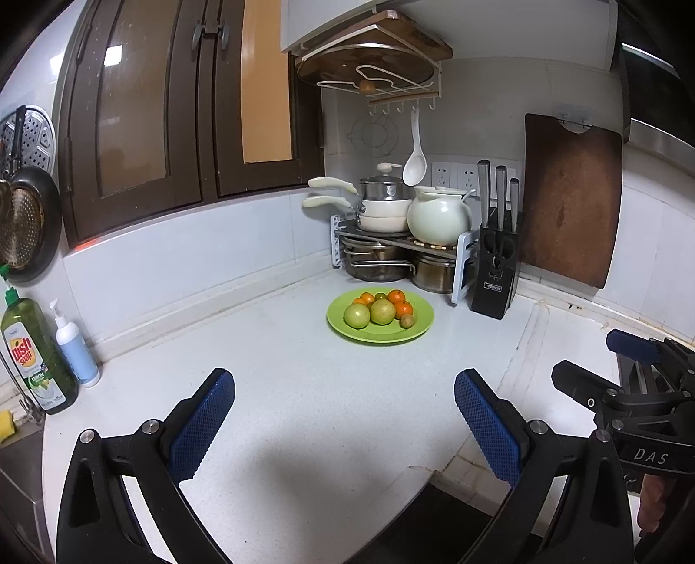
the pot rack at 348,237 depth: 0.743 m
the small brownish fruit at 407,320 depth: 0.508 m
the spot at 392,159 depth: 0.711 m
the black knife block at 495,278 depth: 0.516 m
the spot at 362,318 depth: 0.505 m
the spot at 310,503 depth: 0.221 m
